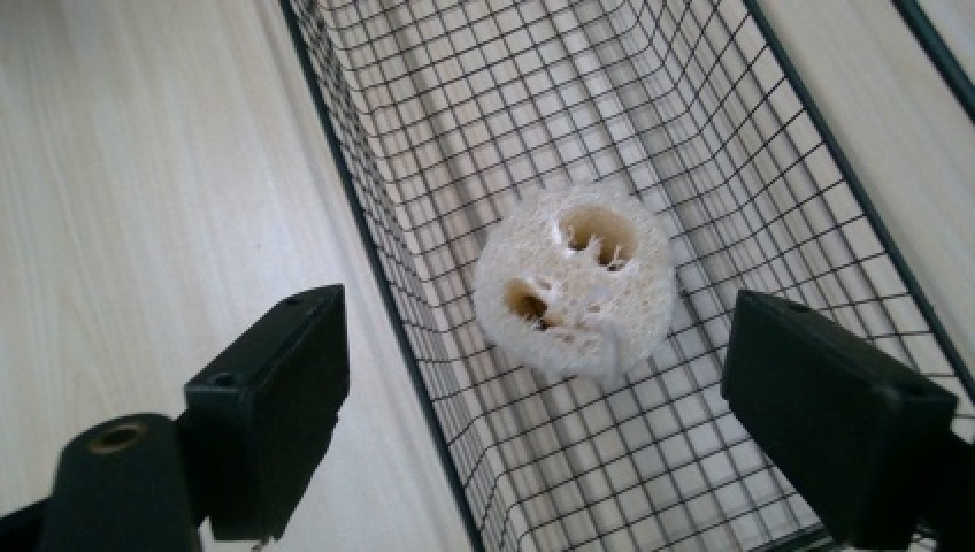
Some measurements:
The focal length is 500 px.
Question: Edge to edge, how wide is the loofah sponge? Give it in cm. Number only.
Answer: 5.7

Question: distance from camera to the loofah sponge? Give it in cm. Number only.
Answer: 14.8

